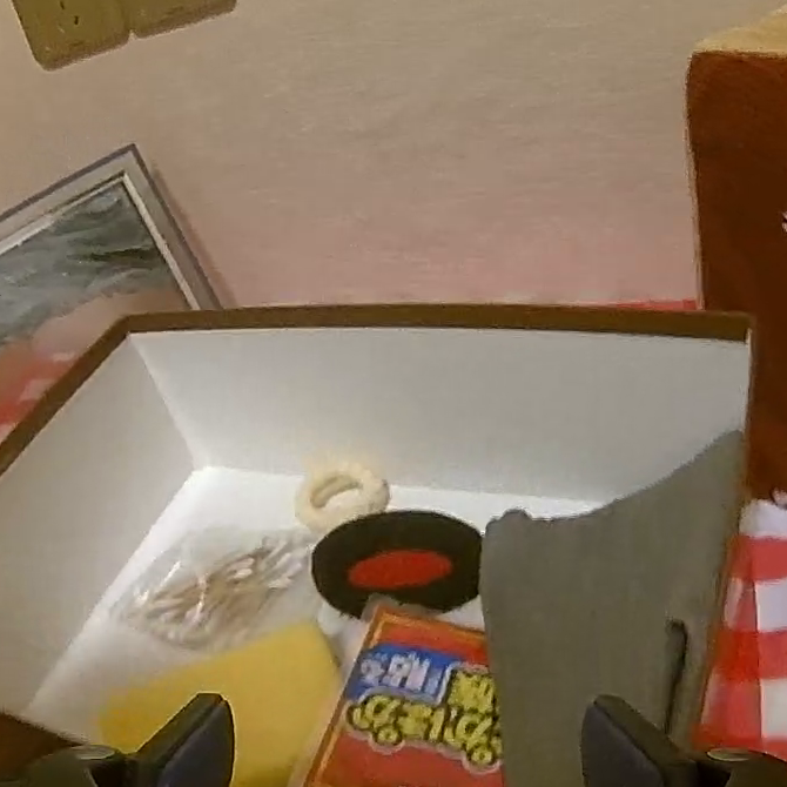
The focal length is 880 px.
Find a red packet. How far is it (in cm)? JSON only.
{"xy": [429, 712], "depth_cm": 34.3}
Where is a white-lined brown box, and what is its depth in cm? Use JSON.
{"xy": [56, 499], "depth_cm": 44.0}
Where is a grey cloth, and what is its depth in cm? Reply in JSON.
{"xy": [597, 582], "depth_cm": 35.8}
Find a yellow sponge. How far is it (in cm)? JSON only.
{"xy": [287, 685], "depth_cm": 36.2}
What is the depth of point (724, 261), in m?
0.341
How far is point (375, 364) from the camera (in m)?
0.427
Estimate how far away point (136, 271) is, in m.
0.576
